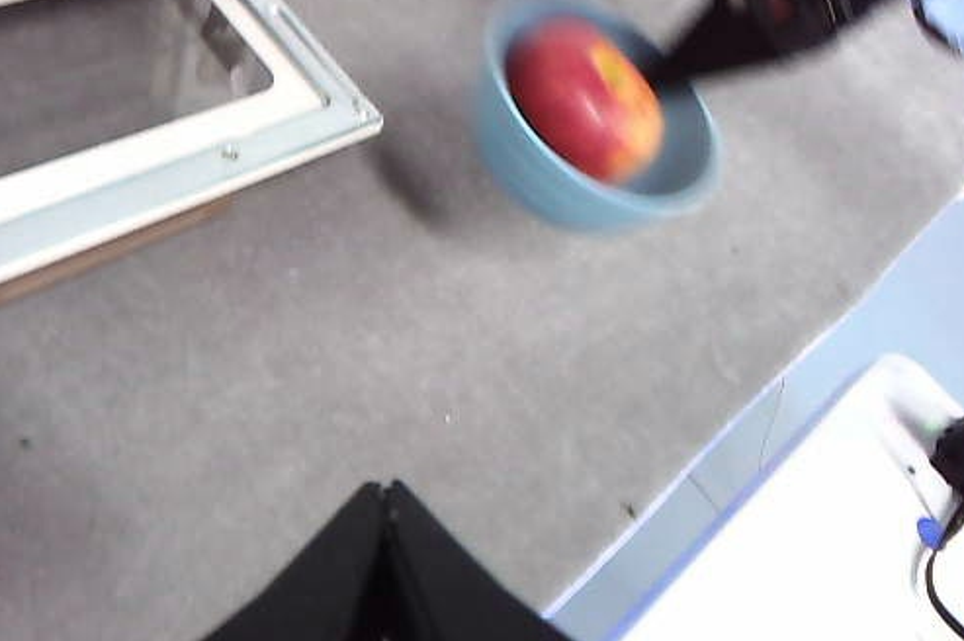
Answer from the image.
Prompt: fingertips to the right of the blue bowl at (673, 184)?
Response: No.

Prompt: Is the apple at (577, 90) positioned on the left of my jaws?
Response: No.

